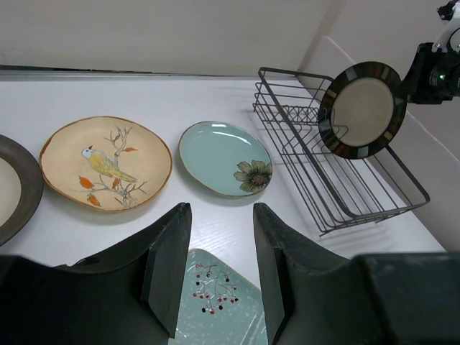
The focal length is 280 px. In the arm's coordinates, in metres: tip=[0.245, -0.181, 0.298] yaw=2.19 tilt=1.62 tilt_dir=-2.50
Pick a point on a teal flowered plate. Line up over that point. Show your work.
Teal flowered plate: at (224, 157)
Spot straight below the gripper: (151, 333)
Gap right in the image ≈ 0.086 m
Gap up in the image ≈ 0.327 m
Image right, in the arm's axes = (cos(yaw), sin(yaw)) = (cos(2.19), sin(2.19)) = (-0.580, 0.814)
Image up, in the arm's axes = (-sin(yaw), cos(yaw)) = (-0.814, -0.580)
Move = gap right × image right + gap up × image up = 0.086 × (-0.580, 0.814) + 0.327 × (-0.814, -0.580) = (-0.316, -0.120) m
New position = tip + move = (0.245, -0.181) + (-0.316, -0.120) = (-0.071, -0.301) m
Distance to move = √((-0.316)² + (-0.120)²) = 0.338 m
Already lined up (within 0.02 m)? 0.338 ≥ 0.02, so no
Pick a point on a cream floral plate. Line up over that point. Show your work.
Cream floral plate: at (104, 162)
Spot straight below the gripper: (151, 333)
Gap right in the image ≈ -0.125 m
Gap up in the image ≈ 0.242 m
Image right, in the arm's axes = (cos(yaw), sin(yaw)) = (cos(2.19), sin(2.19)) = (-0.580, 0.814)
Image up, in the arm's axes = (-sin(yaw), cos(yaw)) = (-0.814, -0.580)
Move = gap right × image right + gap up × image up = -0.125 × (-0.580, 0.814) + 0.242 × (-0.814, -0.580) = (-0.124, -0.242) m
New position = tip + move = (0.245, -0.181) + (-0.124, -0.242) = (0.121, -0.423) m
Distance to move = √((-0.124)² + (-0.242)²) = 0.272 m
Already lined up (within 0.02 m)? 0.272 ≥ 0.02, so no
